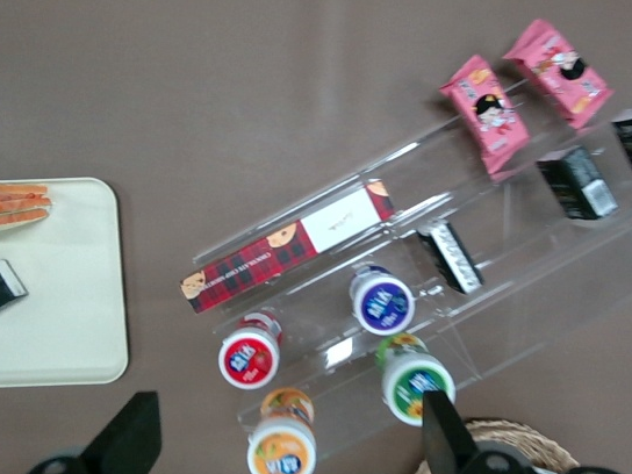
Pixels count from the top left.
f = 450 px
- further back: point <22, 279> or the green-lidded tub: point <22, 279>
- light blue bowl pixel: Not in the image
